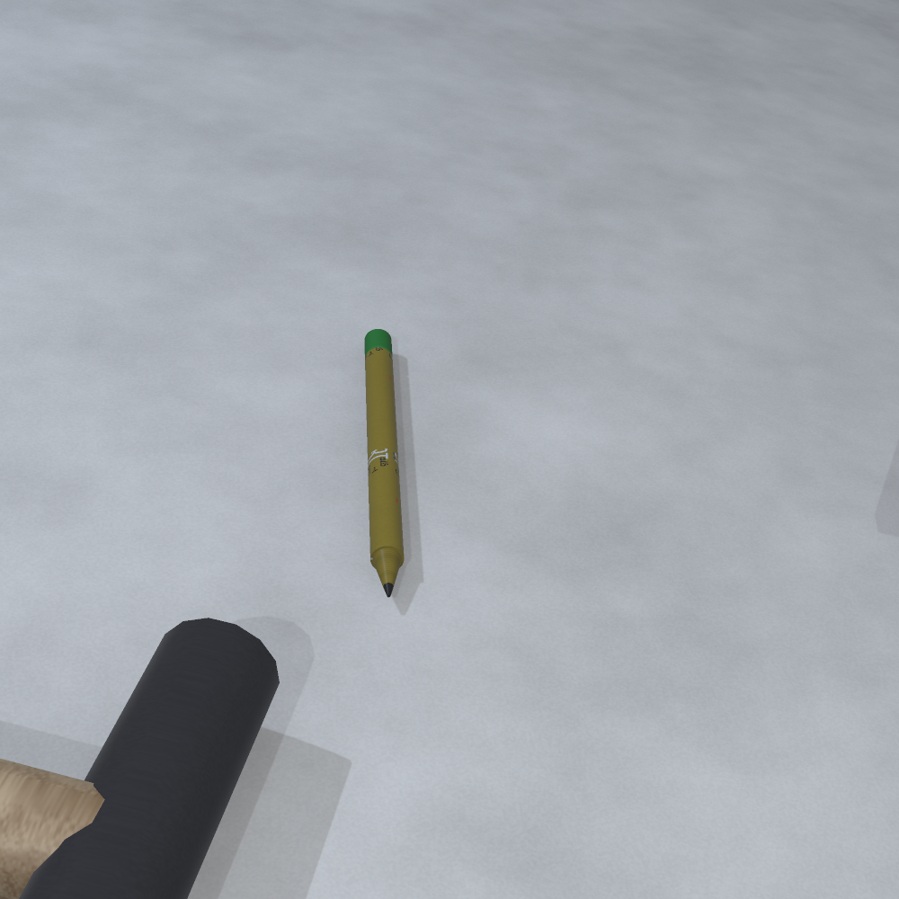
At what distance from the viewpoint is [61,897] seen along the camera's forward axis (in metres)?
0.241

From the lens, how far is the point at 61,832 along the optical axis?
254 millimetres

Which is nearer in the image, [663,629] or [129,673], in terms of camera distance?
[129,673]

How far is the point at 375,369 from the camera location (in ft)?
1.422

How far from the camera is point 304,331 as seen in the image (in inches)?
18.16

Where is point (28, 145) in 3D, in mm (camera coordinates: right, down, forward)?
(-156, -113, 541)

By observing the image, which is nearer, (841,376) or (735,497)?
(735,497)

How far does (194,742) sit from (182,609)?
0.072 m

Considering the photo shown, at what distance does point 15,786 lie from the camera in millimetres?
259

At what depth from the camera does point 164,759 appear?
0.269 metres

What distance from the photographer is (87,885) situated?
0.243 meters

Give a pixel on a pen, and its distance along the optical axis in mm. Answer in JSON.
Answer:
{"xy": [383, 460], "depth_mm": 394}

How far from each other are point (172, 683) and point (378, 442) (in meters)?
0.130

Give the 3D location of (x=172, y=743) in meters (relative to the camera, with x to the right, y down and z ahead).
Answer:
(-0.052, 0.055, 0.272)

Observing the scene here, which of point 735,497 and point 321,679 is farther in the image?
point 735,497

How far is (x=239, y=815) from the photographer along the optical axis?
295 mm

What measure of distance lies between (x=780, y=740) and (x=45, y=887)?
0.572ft

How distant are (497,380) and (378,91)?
0.242 metres
